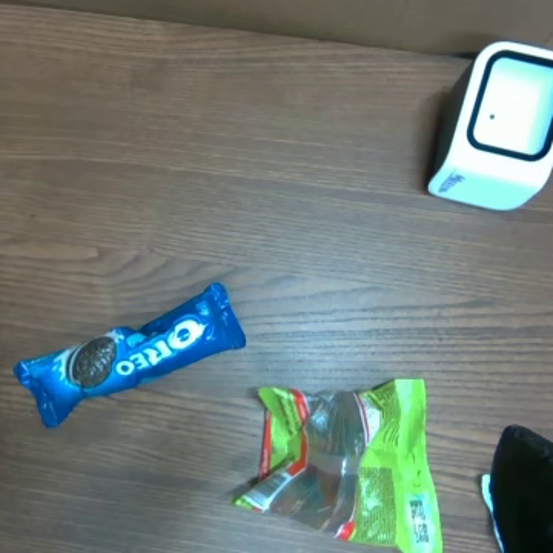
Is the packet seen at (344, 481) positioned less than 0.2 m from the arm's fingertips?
No.
